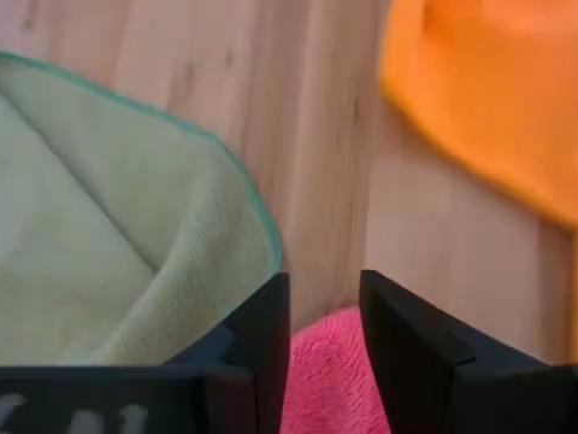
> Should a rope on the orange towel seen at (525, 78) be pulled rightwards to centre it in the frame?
No.
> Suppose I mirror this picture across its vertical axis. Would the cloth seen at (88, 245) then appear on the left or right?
Right.
